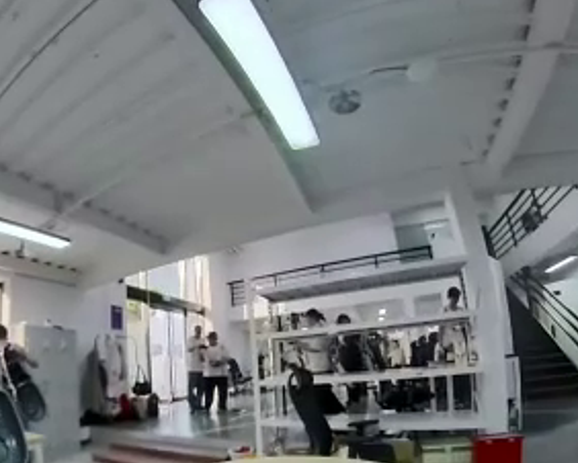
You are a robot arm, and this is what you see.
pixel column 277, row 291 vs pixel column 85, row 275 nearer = pixel column 277, row 291
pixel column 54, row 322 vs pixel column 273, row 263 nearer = pixel column 54, row 322
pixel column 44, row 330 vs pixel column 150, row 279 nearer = pixel column 44, row 330
